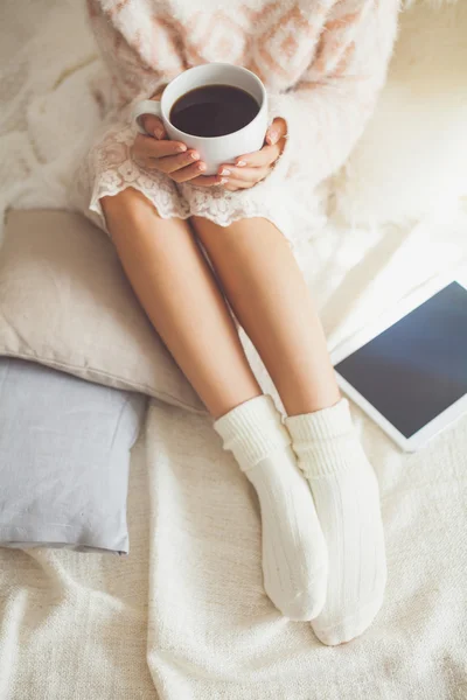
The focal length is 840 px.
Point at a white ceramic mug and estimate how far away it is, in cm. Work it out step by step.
Location: (213, 144)
Endpoints: (137, 103), (266, 126)
Apparent span = √((266 - 137)² + (126 - 103)²) = 131 px
Actual span ≈ 14.6 cm
Distance from the camera = focal length × actual span / apparent span = 840 × 14.6 / 131 = 93.6 cm
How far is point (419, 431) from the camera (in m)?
1.125
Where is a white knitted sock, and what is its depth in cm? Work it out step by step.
Location: (342, 520)
Endpoints: (328, 408), (359, 632)
Apparent span = √((359 - 328)² + (632 - 408)²) = 226 px
Actual span ≈ 27.8 cm
Distance from the camera = focal length × actual span / apparent span = 840 × 27.8 / 226 = 103.3 cm
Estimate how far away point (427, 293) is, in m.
1.231
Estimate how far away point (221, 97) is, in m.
0.951
